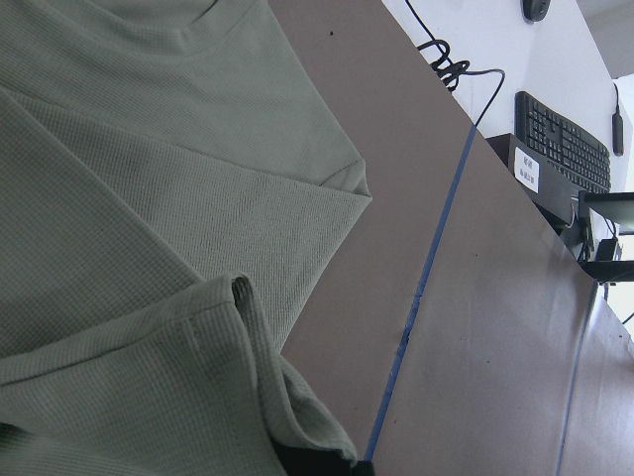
Pixel x=621, y=410 sits 0.838 metres from the camera.
Pixel x=11, y=459 appears at a camera distance of 0.215 metres.
Pixel x=10, y=367 is at a depth of 0.207 metres.
The distance between the lens and pixel x=203, y=253 is 0.294 metres.
The estimated distance from pixel x=344, y=370 to pixel x=203, y=253 is 0.157 metres.
